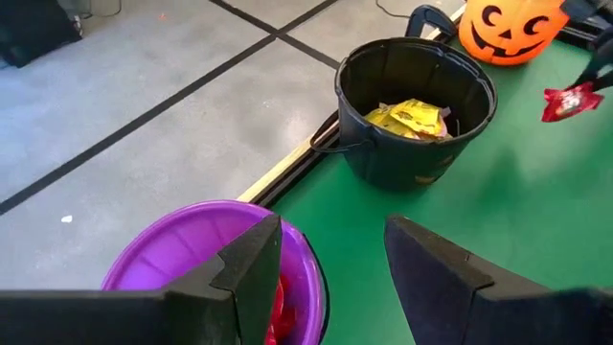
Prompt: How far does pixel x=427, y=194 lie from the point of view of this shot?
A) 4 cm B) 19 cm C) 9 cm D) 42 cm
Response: D)

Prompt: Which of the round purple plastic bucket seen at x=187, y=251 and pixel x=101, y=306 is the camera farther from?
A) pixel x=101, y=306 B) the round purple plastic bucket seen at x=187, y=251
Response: B)

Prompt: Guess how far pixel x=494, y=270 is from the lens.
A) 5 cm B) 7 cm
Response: B)

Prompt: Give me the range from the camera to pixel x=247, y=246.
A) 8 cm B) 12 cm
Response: A)

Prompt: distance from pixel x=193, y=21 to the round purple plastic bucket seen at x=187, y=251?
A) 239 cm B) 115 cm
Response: A)

